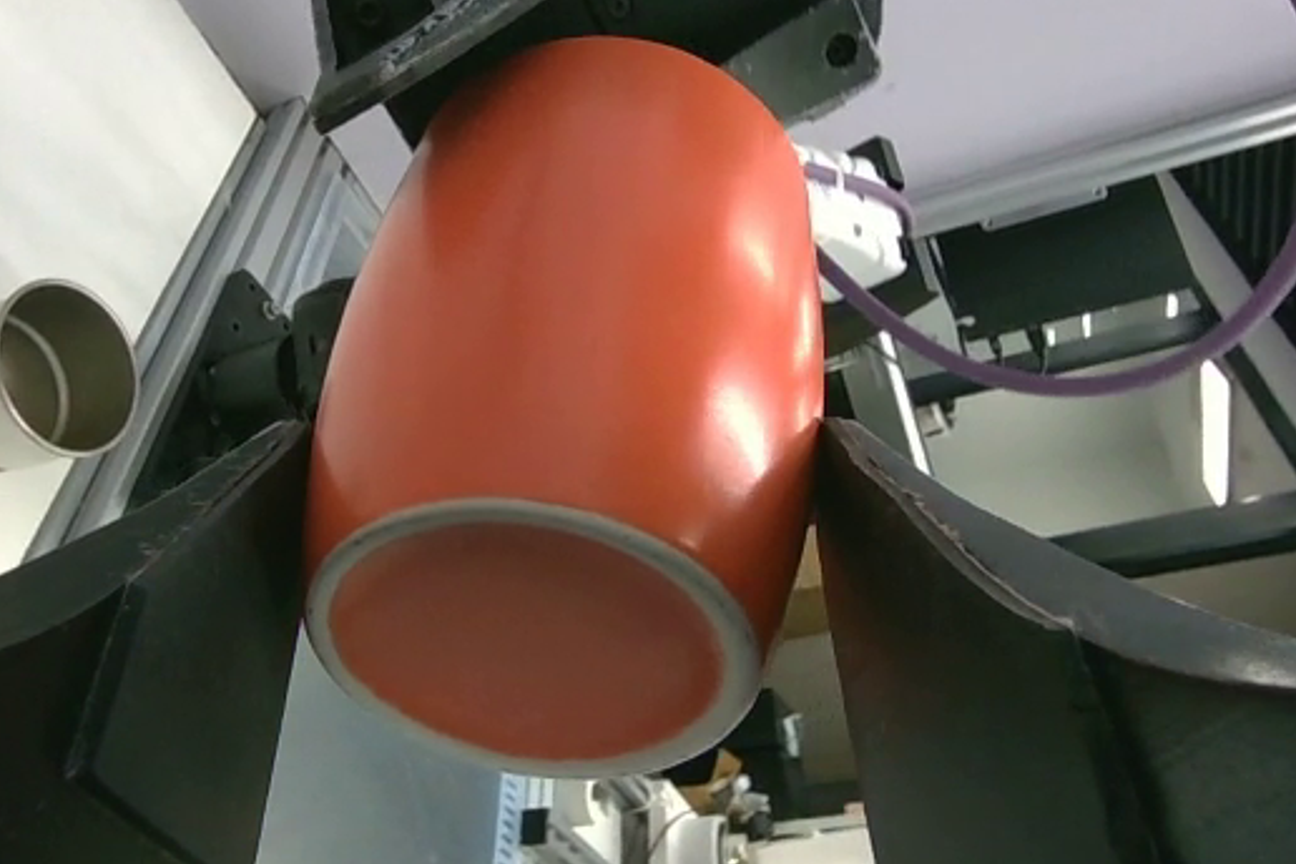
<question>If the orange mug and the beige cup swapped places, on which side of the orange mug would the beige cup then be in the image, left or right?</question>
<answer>right</answer>
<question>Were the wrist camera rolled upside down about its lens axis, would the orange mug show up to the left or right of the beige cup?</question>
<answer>left</answer>
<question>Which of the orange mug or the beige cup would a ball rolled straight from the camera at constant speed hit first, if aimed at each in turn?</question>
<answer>the orange mug</answer>
